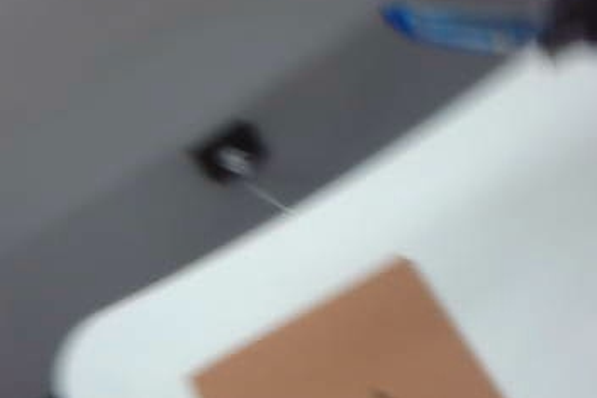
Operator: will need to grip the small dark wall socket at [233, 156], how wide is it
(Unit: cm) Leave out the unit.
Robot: 9.1
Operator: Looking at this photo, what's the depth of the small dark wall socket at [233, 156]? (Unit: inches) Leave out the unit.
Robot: 41.3
